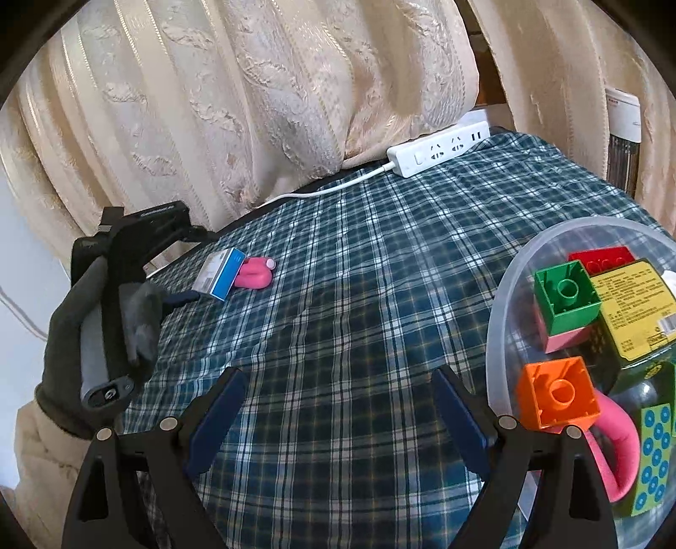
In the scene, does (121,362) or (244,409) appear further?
(244,409)

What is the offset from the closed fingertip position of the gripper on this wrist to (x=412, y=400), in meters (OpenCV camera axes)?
(0.042, 0.025, 0.012)

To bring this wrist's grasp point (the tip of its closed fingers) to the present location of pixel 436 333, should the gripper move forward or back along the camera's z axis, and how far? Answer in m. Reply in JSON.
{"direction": "forward", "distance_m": 0.034}

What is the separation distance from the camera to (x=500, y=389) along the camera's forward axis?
93mm

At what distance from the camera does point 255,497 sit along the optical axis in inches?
5.06

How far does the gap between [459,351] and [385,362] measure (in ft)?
0.16

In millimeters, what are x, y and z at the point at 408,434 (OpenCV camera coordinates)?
(38, 77, 128)

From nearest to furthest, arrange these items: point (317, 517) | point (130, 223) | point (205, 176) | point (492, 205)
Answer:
point (317, 517), point (130, 223), point (492, 205), point (205, 176)

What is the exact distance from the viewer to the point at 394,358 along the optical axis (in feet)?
0.54

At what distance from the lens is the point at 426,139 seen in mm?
309

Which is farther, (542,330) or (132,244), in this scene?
(132,244)

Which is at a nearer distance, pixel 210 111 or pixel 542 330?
pixel 542 330

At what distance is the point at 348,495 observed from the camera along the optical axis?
114 millimetres

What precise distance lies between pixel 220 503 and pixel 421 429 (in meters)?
0.15

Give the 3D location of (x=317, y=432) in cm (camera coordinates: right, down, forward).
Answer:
(-1.4, 8.6, 15.0)

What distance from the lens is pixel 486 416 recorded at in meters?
0.07

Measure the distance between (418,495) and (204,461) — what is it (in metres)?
0.10

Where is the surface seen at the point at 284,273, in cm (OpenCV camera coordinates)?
(-6.3, -2.7, 29.1)

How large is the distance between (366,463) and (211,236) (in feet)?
0.88

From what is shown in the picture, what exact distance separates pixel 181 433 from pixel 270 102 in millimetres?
388

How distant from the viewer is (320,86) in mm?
289

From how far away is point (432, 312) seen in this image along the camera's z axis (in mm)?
176

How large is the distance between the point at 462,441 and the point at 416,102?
36.8 cm

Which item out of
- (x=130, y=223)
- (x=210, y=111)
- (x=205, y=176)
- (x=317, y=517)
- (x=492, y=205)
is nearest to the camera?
(x=317, y=517)

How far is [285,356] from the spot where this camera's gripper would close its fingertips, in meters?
0.09

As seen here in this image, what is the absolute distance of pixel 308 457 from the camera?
14.0 centimetres

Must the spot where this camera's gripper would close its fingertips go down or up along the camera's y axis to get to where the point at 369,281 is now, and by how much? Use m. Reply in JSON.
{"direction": "up", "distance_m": 0.050}
